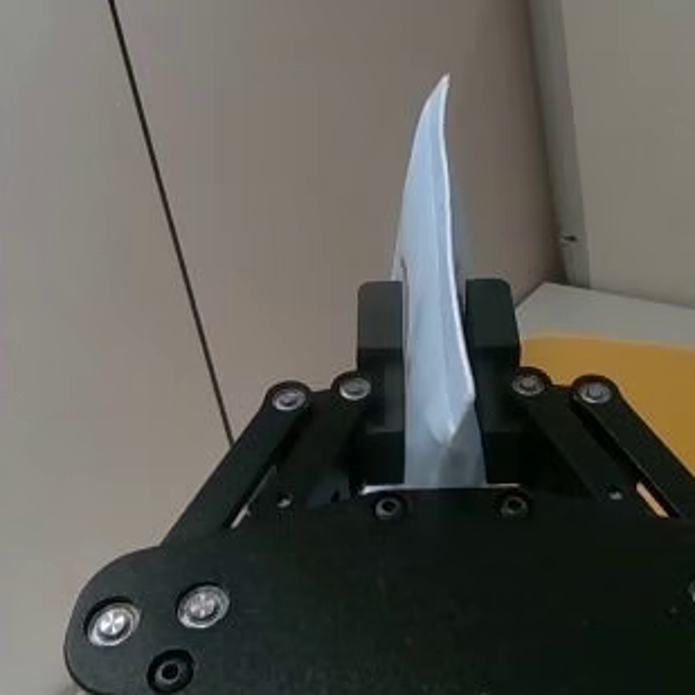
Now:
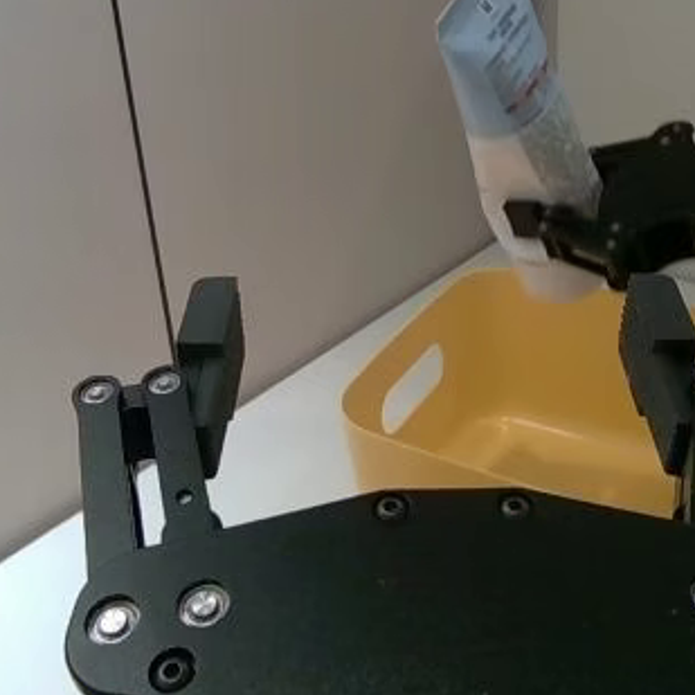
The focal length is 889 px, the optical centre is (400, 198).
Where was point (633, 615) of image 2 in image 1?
on the gripper
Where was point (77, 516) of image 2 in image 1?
hidden
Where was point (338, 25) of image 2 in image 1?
[357, 109]
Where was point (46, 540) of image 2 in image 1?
hidden
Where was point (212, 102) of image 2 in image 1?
[244, 203]
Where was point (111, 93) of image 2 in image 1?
[148, 211]
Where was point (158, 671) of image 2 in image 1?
on the gripper
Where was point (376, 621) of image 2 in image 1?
on the gripper
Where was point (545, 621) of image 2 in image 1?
on the gripper
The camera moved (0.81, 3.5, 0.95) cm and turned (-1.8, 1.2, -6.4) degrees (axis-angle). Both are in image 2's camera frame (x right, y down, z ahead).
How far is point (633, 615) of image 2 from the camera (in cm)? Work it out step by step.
In image 1: it moves with the camera, so can't triangulate
Estimated depth ≈ 10.6 cm
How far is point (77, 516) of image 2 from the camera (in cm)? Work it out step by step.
In image 1: hidden, so can't triangulate
Estimated depth ≈ 55.8 cm
